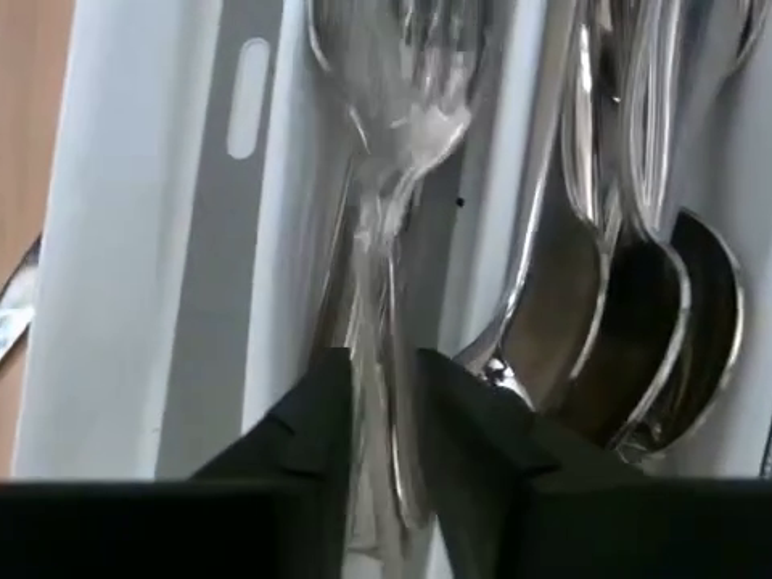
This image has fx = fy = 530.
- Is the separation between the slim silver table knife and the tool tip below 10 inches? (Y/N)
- Y
